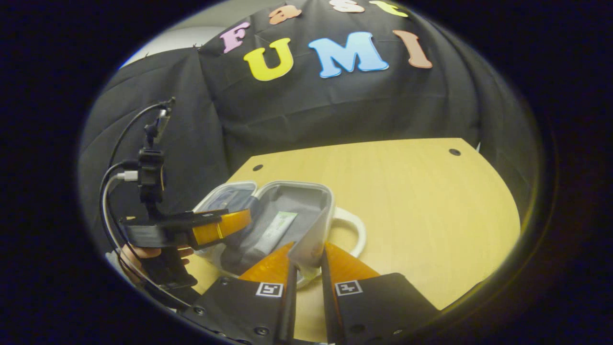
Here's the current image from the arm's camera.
Input: Depth estimate for pixel <313, 66>, please. Answer in centimeters. Leave out the unit.
Output: 58.5
Input: How far away from the viewer does pixel <237, 132> sit? Answer in centimeters. Leave out the unit.
Output: 94.5
Input: Is pixel <282, 86> at less than 120 cm from the camera?
Output: yes
